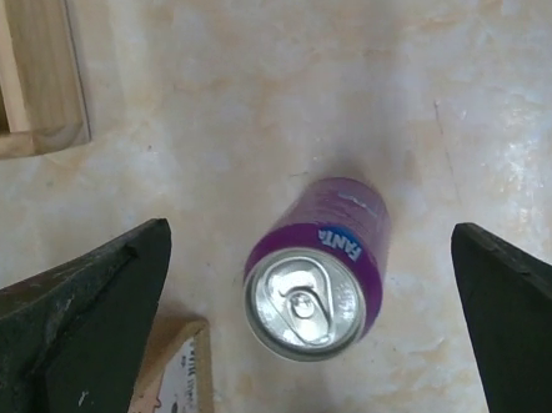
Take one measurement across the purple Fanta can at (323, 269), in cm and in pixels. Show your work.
True size ≈ 6.1 cm
Edge pixels: (247, 260), (382, 276)
Apparent size = √((382 − 247)² + (276 − 260)²) = 136 px
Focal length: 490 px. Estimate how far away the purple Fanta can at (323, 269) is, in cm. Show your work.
Depth = focal length × true size ÷ apparent size = 490 × 6.1 ÷ 136 = 22.0 cm
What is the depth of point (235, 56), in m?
0.313
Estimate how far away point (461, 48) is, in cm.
28.8
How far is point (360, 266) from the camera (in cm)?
21.0
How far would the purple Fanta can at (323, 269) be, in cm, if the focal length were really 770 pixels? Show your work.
Depth = focal length × true size ÷ apparent size = 770 × 6.1 ÷ 136 = 34.5 cm
